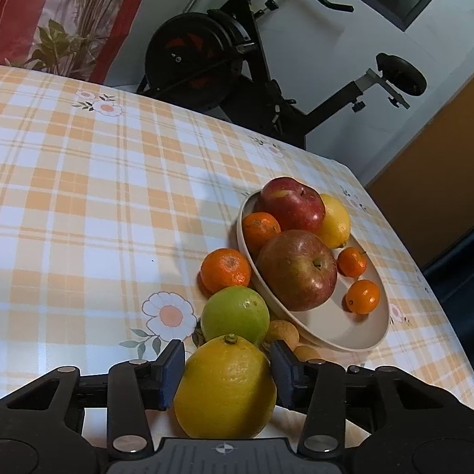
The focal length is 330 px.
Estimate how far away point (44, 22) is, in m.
0.46
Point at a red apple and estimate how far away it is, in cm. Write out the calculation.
Pixel: (298, 268)
Endpoints: (275, 236), (323, 302)
Apparent size = sqrt((323 - 275)^2 + (302 - 236)^2) = 82 px
Actual size ≈ 6.2 cm
Depth = focal length * actual size / apparent size = 330 * 6.2 / 82 = 25.0 cm
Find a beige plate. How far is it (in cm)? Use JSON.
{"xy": [327, 325], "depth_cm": 29.3}
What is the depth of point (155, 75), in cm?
124.3
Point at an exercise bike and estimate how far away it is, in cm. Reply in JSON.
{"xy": [197, 54], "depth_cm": 110.9}
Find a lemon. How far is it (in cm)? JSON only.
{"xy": [226, 393], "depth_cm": 13.0}
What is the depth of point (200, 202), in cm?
31.0
